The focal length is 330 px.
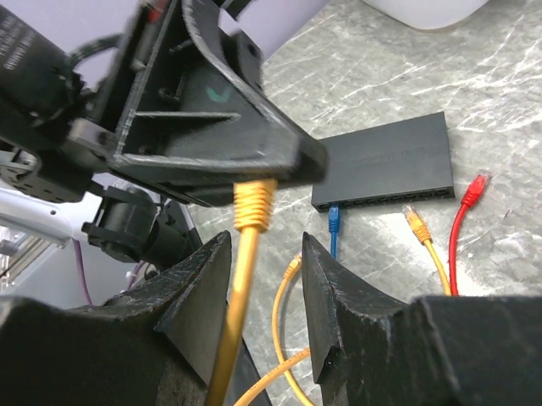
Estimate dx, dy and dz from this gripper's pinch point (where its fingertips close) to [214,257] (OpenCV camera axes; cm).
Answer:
(-1.6, 0.0, -3.7)

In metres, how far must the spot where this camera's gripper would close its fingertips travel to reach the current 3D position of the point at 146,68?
0.095

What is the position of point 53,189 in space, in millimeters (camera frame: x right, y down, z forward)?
(-167, -9, 246)

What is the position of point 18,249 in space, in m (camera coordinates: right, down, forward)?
(-0.646, 0.122, 0.822)

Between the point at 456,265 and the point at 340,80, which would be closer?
the point at 456,265

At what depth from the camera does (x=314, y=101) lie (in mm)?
531

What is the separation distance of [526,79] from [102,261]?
704 millimetres

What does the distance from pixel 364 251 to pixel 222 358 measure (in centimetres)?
29.4

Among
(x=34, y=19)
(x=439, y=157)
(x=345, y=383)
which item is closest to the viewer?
(x=345, y=383)

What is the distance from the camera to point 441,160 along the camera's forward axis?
353 mm

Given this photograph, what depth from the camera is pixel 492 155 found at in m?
0.353

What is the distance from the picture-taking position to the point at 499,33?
0.416m

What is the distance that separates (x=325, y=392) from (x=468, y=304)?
2.18 inches

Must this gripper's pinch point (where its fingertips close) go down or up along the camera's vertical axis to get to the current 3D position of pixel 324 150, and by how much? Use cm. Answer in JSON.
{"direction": "up", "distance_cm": 3.7}

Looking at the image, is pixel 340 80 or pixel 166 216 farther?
pixel 166 216

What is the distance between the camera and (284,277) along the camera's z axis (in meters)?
0.402

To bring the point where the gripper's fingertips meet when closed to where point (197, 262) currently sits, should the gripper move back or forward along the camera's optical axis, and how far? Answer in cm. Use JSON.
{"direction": "back", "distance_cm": 4.3}

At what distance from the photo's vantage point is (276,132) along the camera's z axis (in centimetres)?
11.2

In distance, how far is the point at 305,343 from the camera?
1.185ft

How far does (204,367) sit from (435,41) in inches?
20.34

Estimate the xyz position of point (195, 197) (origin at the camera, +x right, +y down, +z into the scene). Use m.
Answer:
(-0.041, -0.002, 0.165)

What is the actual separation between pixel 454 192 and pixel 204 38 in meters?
0.299

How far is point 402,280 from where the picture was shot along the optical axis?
0.341 metres

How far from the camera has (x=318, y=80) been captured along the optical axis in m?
0.549

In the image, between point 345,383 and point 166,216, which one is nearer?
point 345,383

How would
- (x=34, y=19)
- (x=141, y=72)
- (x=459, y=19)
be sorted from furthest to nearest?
(x=34, y=19), (x=459, y=19), (x=141, y=72)

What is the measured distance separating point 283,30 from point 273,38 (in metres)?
0.026
